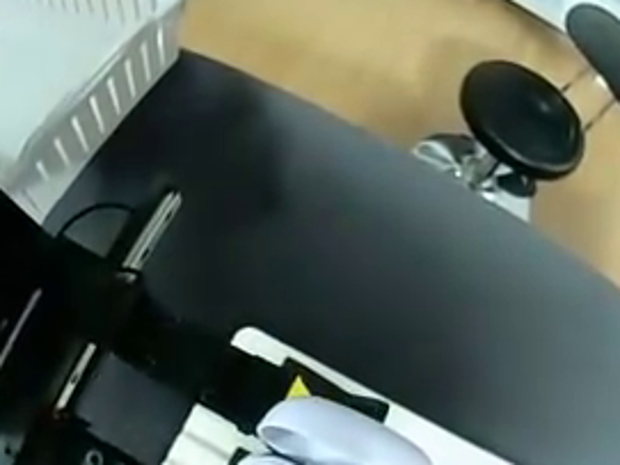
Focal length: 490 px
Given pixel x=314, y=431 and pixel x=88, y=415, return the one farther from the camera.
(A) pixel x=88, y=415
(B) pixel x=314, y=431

(A)

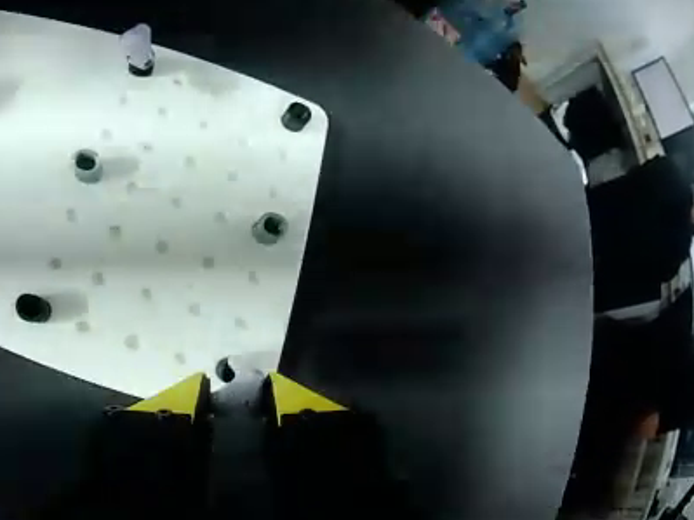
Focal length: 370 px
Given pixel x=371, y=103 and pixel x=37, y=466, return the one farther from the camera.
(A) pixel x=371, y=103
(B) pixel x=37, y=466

(A)

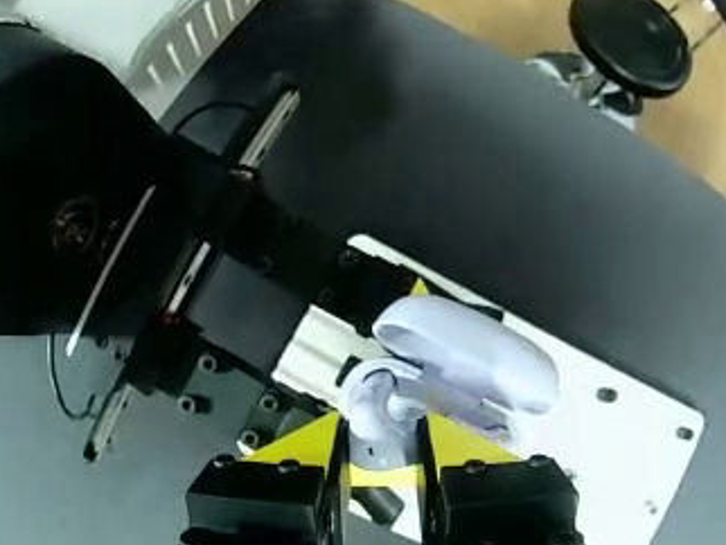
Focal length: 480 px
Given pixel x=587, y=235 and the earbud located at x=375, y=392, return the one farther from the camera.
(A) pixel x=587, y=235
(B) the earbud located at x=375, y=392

(A)

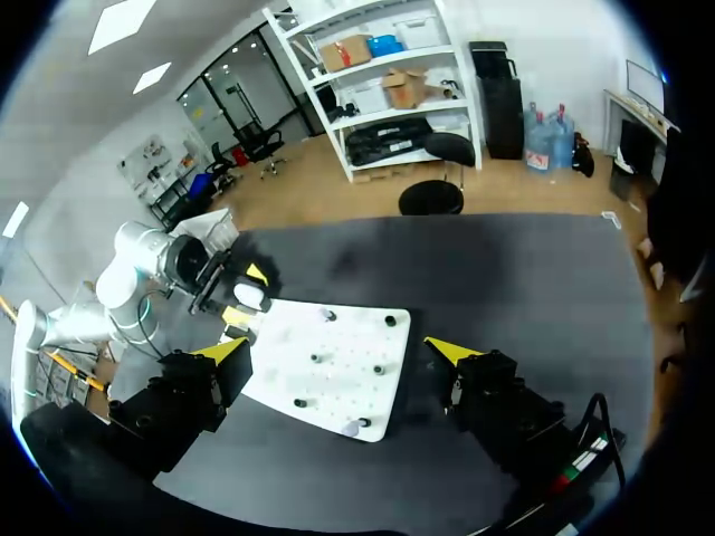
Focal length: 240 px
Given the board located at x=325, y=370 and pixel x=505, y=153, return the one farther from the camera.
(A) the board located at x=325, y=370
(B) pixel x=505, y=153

(B)

